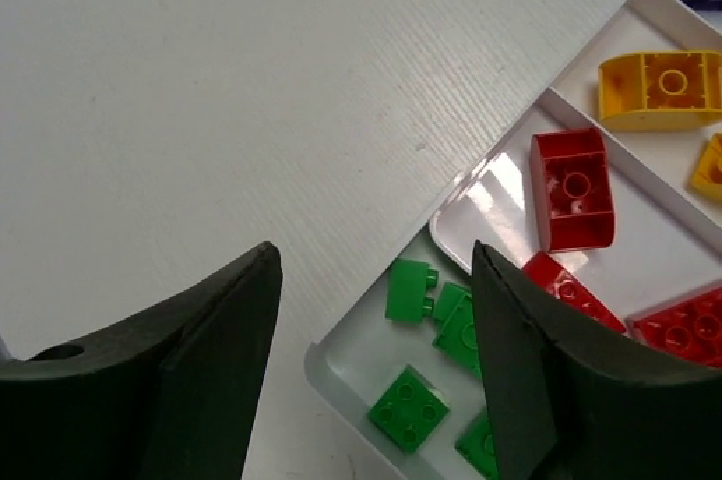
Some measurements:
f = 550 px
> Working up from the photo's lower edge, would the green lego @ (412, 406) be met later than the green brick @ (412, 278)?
no
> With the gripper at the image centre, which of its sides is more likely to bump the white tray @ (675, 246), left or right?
right
